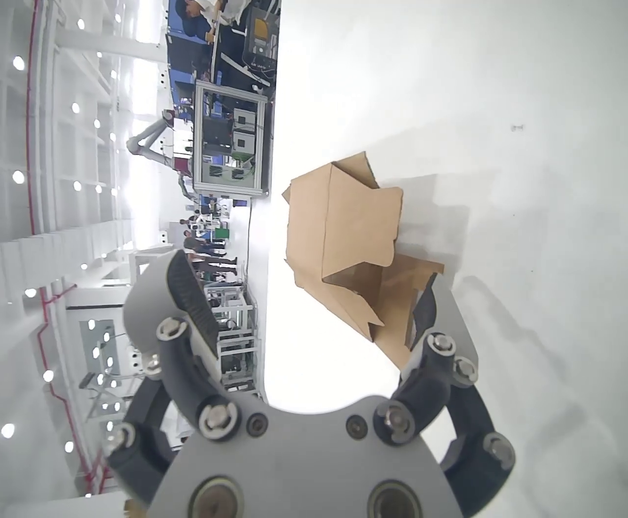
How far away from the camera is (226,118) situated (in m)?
3.230

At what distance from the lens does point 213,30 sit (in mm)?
2346

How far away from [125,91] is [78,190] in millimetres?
2679

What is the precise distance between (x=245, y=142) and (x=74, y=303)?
6.213 meters

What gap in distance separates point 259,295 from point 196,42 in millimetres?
3139

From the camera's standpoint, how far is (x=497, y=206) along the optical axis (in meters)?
0.112

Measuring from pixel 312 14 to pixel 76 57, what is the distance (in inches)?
310.16

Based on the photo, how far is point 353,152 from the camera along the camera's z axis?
231 millimetres

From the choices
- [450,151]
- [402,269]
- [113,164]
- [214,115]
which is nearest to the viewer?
[450,151]

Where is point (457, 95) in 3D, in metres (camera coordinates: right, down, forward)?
(0.088, -0.097, 0.129)

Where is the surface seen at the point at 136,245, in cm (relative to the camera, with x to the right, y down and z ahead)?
(-474.8, -46.5, 639.1)

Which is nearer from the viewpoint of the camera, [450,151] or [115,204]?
[450,151]

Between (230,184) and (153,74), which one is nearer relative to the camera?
(230,184)

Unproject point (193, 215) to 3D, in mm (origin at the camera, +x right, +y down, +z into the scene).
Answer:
(-3432, -1411, 7024)

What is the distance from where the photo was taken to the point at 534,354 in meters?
0.096

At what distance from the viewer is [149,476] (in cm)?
5.5

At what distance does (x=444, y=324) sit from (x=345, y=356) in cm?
16.8

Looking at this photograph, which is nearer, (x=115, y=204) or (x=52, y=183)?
(x=52, y=183)

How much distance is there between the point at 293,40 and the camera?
385 mm

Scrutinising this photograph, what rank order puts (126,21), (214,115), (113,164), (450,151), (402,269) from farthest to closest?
(113,164)
(126,21)
(214,115)
(402,269)
(450,151)

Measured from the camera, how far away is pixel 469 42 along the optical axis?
0.119 metres

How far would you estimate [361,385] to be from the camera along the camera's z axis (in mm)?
216

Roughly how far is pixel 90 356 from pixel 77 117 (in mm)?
5767
